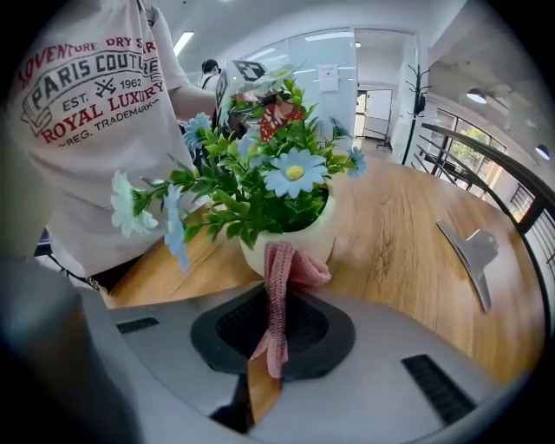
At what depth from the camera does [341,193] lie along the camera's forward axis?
24.5cm

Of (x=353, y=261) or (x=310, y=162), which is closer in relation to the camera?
(x=310, y=162)

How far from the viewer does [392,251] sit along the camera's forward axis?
13.9cm

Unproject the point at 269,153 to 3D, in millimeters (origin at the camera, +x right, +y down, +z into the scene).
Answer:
(-6, -45, 84)

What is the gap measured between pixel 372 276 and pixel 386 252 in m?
0.042

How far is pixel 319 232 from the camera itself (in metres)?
0.104

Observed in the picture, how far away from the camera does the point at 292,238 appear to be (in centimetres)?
9.9

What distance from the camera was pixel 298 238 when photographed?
3.90 inches

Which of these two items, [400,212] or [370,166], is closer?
[400,212]

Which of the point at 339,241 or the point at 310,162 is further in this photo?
the point at 339,241

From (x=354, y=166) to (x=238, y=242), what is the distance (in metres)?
0.183

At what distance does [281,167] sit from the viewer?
79mm

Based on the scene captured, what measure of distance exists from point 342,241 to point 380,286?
2.83 inches

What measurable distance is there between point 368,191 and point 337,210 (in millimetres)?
104

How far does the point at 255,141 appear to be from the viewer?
8.7cm

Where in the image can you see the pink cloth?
(282,265)

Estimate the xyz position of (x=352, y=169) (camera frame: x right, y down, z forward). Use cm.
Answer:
(8.3, -5.6, 13.2)

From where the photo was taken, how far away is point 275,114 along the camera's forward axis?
65mm
